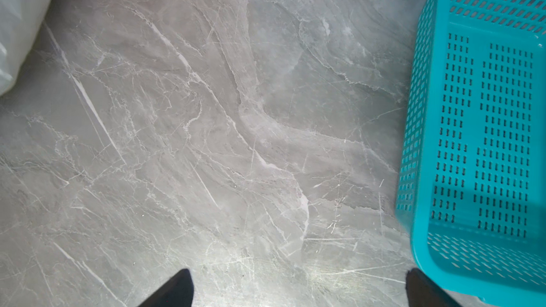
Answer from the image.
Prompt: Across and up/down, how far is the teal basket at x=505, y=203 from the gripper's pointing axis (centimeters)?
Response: Right 27.6 centimeters, down 9.2 centimeters

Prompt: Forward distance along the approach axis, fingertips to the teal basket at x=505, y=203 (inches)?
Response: Around 6.9 inches

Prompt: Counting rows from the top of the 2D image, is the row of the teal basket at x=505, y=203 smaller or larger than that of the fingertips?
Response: Smaller

